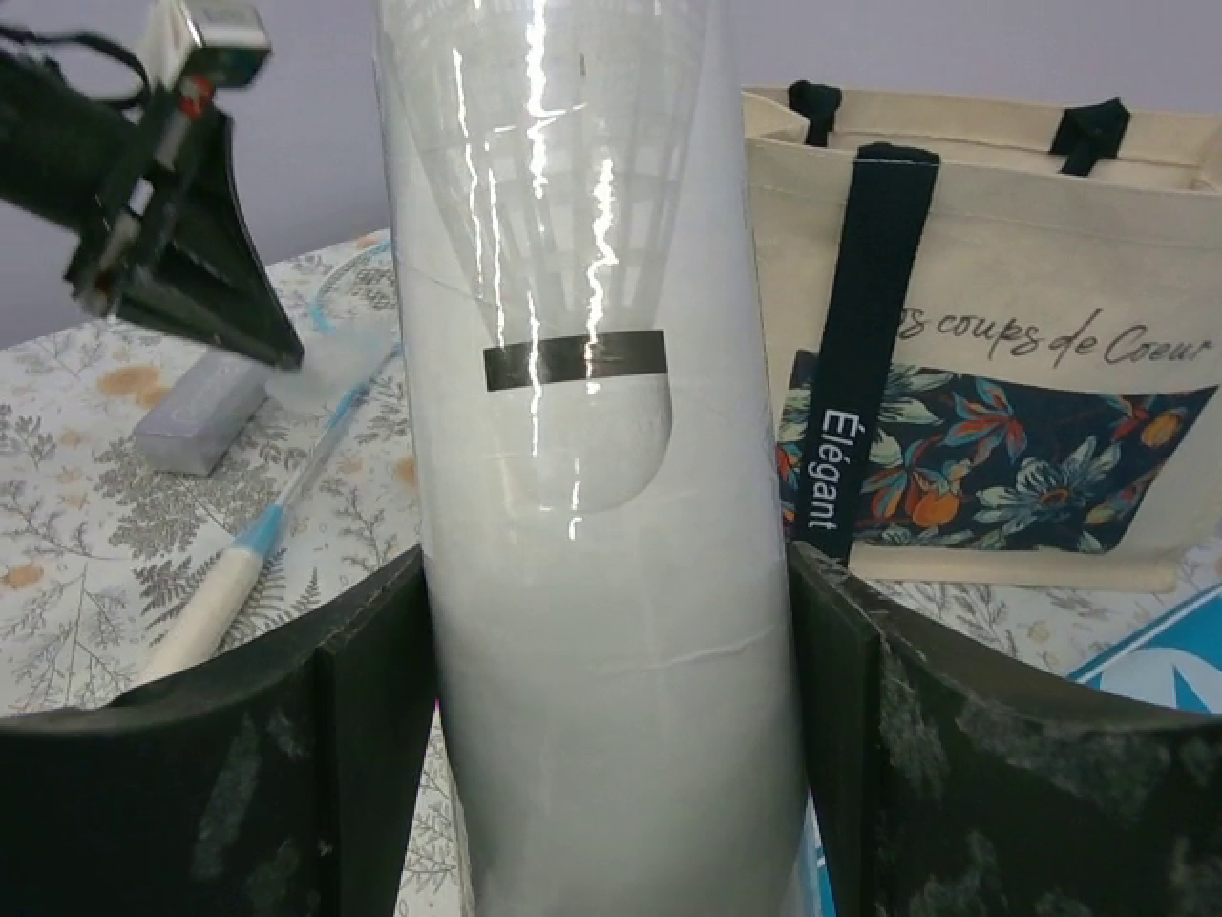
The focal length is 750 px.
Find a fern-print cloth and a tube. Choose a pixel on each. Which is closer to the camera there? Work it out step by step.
Fern-print cloth: at (107, 543), depth ≈ 47.6 cm
Tube: at (566, 170), depth ≈ 10.2 cm
Comparison: 10.2 < 47.6
Closer to the camera: tube
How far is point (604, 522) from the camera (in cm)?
10.2
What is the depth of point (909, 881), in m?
0.082
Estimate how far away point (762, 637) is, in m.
0.112
